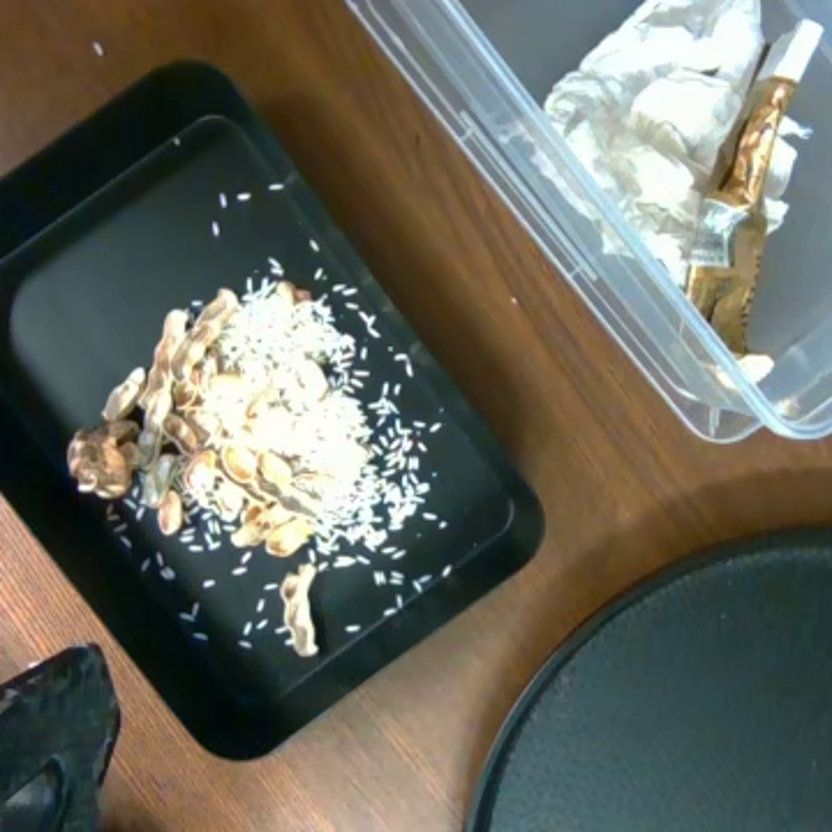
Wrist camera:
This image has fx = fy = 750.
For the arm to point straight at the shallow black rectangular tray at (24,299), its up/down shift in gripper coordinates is 3.5 cm down.
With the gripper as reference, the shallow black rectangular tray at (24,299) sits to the left.
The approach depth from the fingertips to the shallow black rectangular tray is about 27.5 cm.
